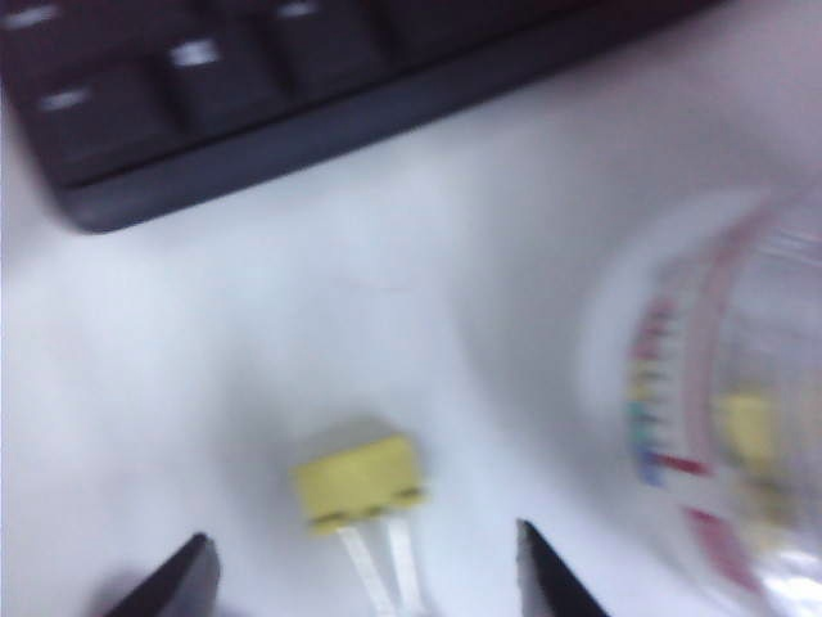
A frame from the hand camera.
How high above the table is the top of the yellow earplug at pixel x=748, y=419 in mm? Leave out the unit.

55

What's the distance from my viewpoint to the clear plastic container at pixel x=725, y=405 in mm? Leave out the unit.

92

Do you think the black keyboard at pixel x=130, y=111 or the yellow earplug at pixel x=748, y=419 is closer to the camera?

yellow earplug

